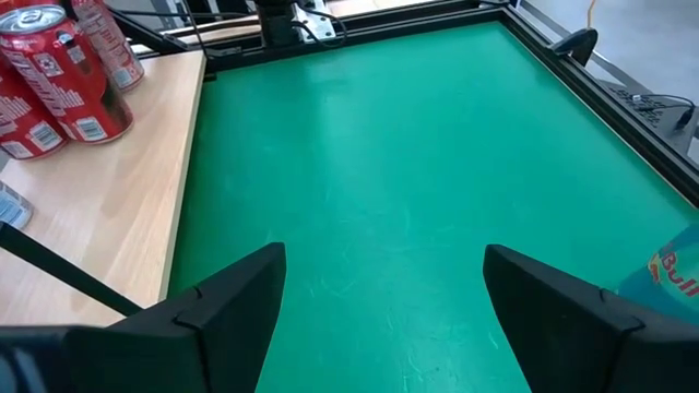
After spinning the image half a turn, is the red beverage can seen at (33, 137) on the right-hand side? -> yes
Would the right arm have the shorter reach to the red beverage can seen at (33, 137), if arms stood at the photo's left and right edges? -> no
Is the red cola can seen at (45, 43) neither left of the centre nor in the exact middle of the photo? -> no
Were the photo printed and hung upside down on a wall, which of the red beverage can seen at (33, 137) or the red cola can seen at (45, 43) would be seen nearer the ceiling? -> the red beverage can
